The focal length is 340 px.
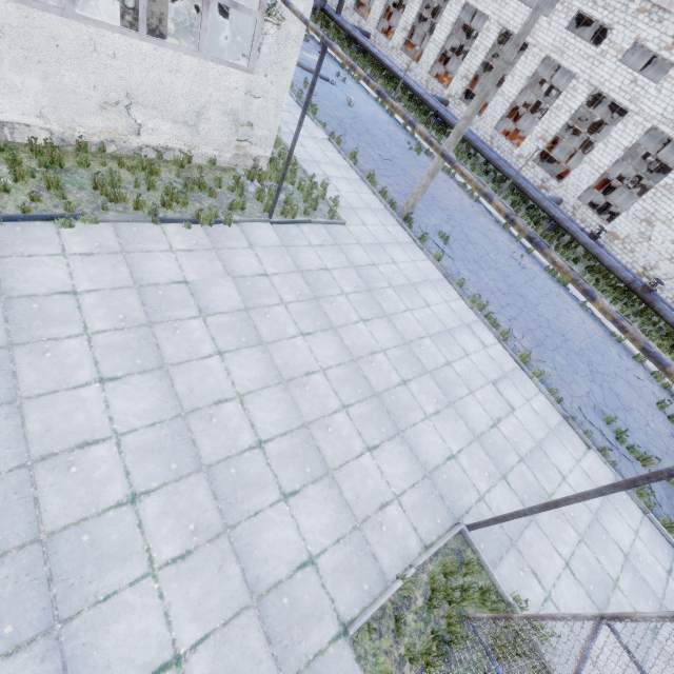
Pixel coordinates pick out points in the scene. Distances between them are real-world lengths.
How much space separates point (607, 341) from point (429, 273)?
32.6ft

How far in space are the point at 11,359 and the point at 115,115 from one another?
22.1 feet

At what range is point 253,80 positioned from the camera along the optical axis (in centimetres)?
935

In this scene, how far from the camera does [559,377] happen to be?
11820 millimetres

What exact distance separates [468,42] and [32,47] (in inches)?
3407

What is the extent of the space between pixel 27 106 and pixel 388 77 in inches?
1121

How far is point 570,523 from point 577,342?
8.72m

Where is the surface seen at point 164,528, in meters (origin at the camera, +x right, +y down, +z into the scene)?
(-2.44, 2.71, 4.78)

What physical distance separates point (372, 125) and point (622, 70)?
1631 cm

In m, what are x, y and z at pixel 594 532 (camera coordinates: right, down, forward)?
(6.23, 4.72, 8.15)

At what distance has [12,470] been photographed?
4469 mm

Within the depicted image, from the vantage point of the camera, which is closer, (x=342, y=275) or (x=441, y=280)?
(x=342, y=275)

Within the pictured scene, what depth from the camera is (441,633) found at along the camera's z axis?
5449 millimetres

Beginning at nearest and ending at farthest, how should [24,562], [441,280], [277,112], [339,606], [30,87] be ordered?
1. [24,562]
2. [339,606]
3. [30,87]
4. [277,112]
5. [441,280]

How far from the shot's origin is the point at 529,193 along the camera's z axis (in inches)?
884

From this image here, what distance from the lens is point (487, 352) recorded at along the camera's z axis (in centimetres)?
1086

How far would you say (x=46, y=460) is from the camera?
4676mm

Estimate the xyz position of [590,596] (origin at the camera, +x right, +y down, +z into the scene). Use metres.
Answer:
(5.28, 5.41, 7.02)

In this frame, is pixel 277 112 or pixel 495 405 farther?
pixel 277 112

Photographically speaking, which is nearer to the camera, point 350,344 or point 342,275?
point 350,344

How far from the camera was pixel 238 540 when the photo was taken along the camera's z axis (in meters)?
5.05

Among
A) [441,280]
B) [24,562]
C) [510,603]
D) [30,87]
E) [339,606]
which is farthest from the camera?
[441,280]

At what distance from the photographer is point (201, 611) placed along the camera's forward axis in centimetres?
442
